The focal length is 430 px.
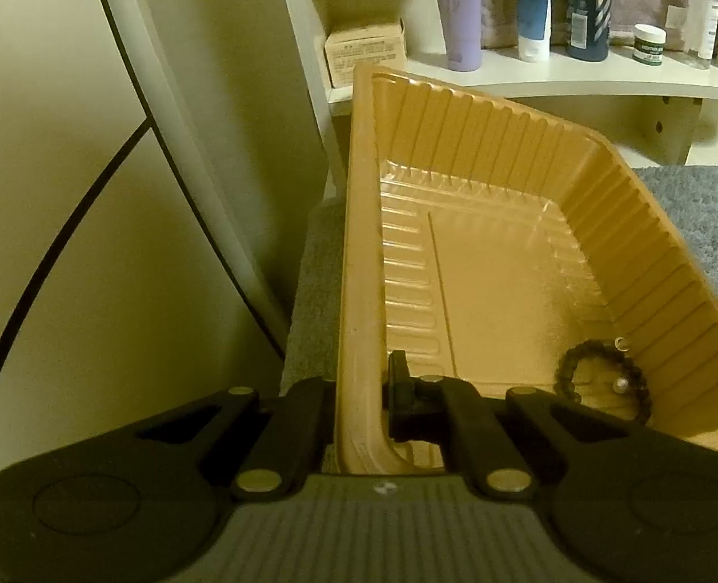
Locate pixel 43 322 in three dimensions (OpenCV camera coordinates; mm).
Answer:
(-210, 26, 224)

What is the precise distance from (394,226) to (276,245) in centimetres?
30.2

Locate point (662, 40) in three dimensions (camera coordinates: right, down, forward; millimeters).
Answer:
(263, -214, 249)

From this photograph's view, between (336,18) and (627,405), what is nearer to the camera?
(627,405)

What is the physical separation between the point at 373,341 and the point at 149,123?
1.121 feet

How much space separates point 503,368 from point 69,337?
0.914ft

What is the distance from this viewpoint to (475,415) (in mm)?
82

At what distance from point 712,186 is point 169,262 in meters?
0.521

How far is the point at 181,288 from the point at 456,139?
28.8 centimetres

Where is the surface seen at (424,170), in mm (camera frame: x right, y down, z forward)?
(47, -87, 294)

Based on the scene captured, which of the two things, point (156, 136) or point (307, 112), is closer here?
point (156, 136)

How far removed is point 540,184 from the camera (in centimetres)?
30.4

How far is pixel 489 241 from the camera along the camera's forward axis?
0.264 m

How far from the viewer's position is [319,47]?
276 mm

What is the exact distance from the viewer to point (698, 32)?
0.234 meters

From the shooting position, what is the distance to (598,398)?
196 mm

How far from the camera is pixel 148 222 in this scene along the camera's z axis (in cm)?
34.3

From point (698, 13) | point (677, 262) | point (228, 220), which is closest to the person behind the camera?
point (677, 262)

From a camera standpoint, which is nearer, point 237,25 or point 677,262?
point 677,262

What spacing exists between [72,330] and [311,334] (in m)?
0.173

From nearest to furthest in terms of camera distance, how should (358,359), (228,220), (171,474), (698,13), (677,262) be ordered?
(171,474)
(358,359)
(677,262)
(698,13)
(228,220)

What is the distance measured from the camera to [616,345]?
0.715 ft

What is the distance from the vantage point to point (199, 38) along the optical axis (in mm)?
327
